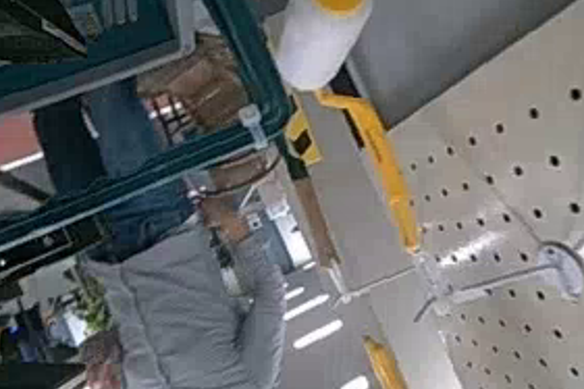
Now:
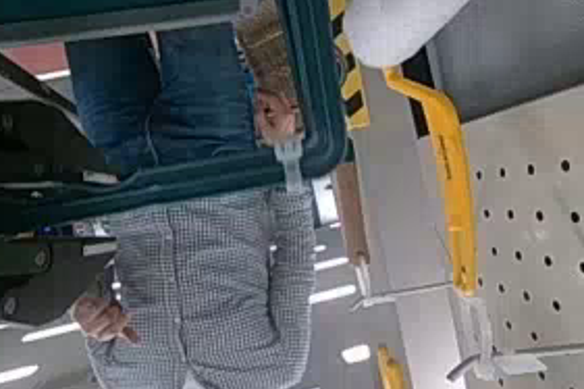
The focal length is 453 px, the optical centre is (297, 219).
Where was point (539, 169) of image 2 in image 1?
[455, 149]
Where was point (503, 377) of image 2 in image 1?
[475, 338]
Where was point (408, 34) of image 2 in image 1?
[327, 59]
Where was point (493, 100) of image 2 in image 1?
[413, 105]
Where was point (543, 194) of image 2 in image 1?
[463, 168]
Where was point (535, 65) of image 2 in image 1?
[436, 70]
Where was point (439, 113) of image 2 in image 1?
[363, 113]
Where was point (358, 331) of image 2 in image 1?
[350, 363]
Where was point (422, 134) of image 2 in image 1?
[363, 145]
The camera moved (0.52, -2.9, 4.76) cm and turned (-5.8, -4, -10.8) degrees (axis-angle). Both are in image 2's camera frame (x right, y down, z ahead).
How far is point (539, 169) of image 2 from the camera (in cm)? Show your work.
Same point in image 1: (455, 149)
Lens distortion: small
Corrected for the turn = (455, 149) rotated by (5.8, 4, 10.8) degrees = (510, 134)
Disparity in y = 134 - 169 = -35 px
Pixels from centre = 134 - 219 = -85 px
Depth = (focal length * move down - pixels from centre * move ahead) / disparity = (453 * (-2.9) - (-85) * 4.76) / (-35) = (-1313.7 - (-404.6)) / (-35) = -909.1 / (-35) = 26.0 cm
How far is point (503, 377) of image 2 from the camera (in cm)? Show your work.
Same point in image 1: (475, 338)
Lens distortion: small
Corrected for the turn = (475, 338) rotated by (5.8, 4, 10.8) degrees = (486, 327)
Disparity in y = 327 - 377 = -50 px
Pixels from centre = 327 - 219 = 108 px
Depth = (focal length * move down - pixels from centre * move ahead) / disparity = (453 * (-2.9) - 108 * 4.76) / (-50) = (-1313.7 - 514.08) / (-50) = -1827.78 / (-50) = 36.6 cm
